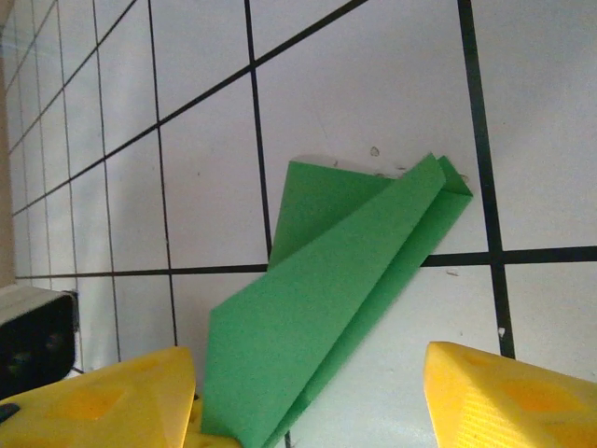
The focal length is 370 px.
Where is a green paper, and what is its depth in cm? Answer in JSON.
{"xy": [355, 233], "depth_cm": 12.3}
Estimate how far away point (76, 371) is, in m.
0.389
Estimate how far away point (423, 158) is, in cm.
11.8
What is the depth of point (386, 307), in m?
0.135
